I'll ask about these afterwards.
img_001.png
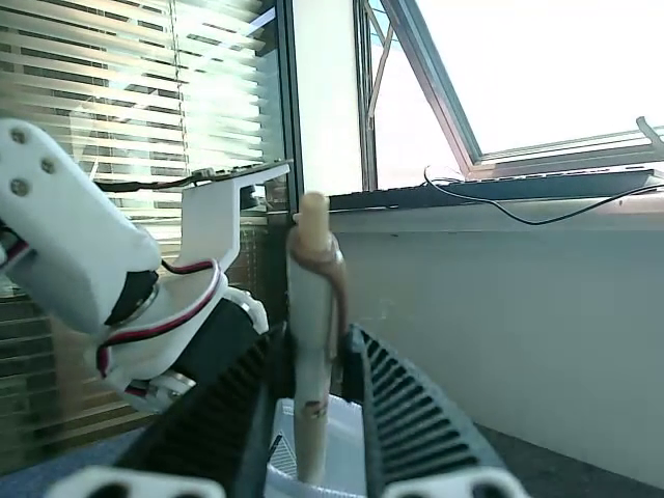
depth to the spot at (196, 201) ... 0.204 m.
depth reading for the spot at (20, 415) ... 0.582 m.
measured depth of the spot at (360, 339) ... 0.120 m.
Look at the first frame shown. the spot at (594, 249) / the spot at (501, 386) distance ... 0.196 m.
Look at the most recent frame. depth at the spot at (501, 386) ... 0.549 m.
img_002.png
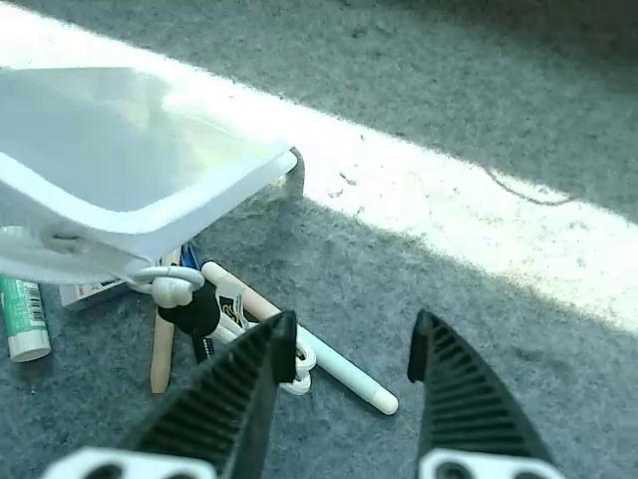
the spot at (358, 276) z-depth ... 0.286 m.
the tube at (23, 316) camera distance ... 0.259 m.
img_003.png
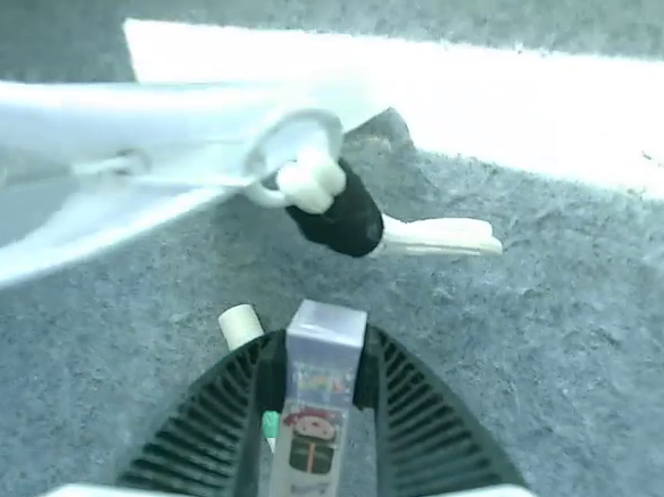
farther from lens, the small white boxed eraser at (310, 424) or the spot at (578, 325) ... The spot at (578, 325).
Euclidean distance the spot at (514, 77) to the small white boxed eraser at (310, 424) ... 0.209 m.
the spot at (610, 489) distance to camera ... 0.211 m.
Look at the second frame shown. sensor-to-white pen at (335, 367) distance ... 0.261 m.
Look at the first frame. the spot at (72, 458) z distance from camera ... 0.571 m.
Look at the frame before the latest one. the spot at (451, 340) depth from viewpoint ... 0.112 m.
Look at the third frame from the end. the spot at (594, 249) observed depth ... 0.452 m.
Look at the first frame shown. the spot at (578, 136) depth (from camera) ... 0.859 m.
